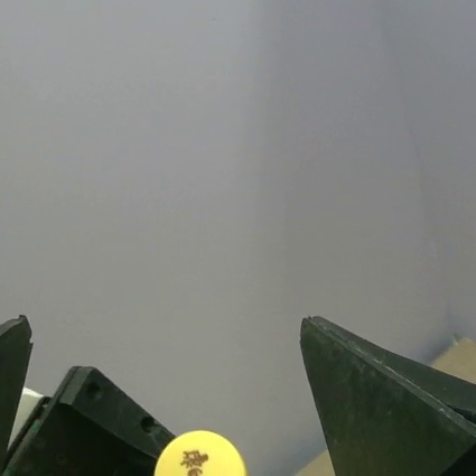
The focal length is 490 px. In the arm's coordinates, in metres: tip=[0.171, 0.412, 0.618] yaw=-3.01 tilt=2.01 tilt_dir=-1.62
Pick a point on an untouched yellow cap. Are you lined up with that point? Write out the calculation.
Untouched yellow cap: pixel (198, 454)
Going straight down, the gripper lands at: (220, 459)
Offset right in the image ≈ -0.008 m
Offset up in the image ≈ 0.004 m
Image right, in the arm's axes = (cos(yaw), sin(yaw)) = (cos(-3.01), sin(-3.01)) = (-0.991, -0.131)
Image up, in the arm's axes = (-sin(yaw), cos(yaw)) = (0.131, -0.991)
Move = offset right × image right + offset up × image up = -0.008 × (-0.991, -0.131) + 0.004 × (0.131, -0.991) = (0.008, -0.003) m
Target = tip + move = (0.171, 0.412) + (0.008, -0.003) = (0.179, 0.409) m
Distance to move = √(0.008² + (-0.003)²) = 0.009 m
Lined up (within 0.02 m)? 0.009 < 0.02, so yes
